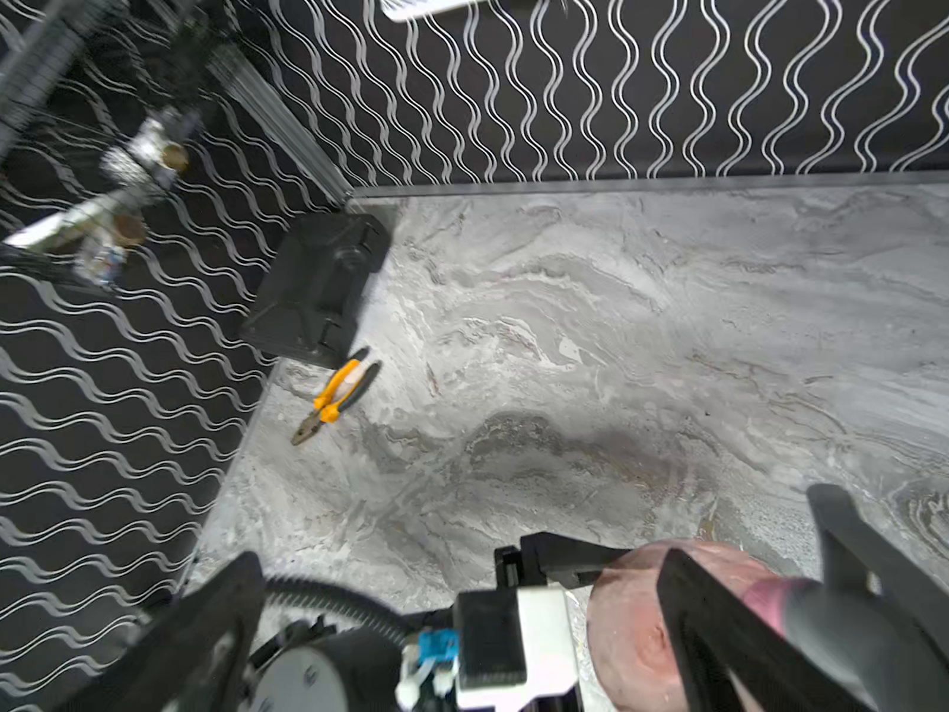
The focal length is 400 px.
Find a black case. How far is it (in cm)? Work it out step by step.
Position in the image: (299, 322)
Edges: (288, 356), (343, 213)
Apparent span = √((343 − 288)² + (356 − 213)²) = 153 px
Real span ≈ 23.4 cm
Depth = focal length × real span ÷ apparent span = 400 × 23.4 ÷ 153 = 61.2 cm
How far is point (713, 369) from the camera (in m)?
0.421
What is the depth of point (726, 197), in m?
0.485
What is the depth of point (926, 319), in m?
0.369
